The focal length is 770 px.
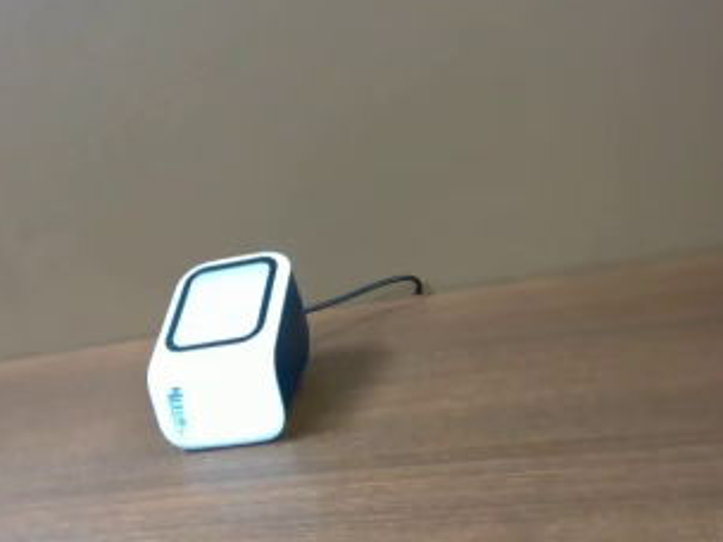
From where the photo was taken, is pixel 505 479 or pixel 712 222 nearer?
pixel 505 479

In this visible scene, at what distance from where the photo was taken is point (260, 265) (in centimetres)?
54.7

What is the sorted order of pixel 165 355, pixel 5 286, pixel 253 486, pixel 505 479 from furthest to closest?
pixel 5 286 → pixel 165 355 → pixel 253 486 → pixel 505 479

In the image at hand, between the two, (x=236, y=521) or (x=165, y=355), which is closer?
(x=236, y=521)

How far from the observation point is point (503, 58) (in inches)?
21.79

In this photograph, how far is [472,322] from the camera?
0.577m

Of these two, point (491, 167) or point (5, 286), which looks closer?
point (491, 167)

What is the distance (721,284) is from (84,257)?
519 mm

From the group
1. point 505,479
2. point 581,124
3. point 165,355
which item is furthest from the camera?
point 581,124

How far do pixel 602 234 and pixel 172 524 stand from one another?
37.7cm

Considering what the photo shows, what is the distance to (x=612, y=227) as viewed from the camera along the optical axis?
0.592 m

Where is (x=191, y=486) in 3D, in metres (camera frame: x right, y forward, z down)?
(-0.105, 0.470, 0.133)

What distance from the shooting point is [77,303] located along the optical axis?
2.320 ft

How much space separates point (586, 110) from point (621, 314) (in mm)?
149

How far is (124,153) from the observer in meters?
0.636

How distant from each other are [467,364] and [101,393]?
0.308 meters

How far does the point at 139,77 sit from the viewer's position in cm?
60.6

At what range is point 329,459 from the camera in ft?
1.505

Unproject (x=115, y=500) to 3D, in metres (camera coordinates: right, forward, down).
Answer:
(-0.155, 0.478, 0.145)

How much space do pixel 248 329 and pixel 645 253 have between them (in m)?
0.313

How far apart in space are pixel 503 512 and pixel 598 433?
0.077 meters

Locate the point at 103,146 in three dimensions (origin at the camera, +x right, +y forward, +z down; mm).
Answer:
(-210, 636, -101)

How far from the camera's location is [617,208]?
1.922ft
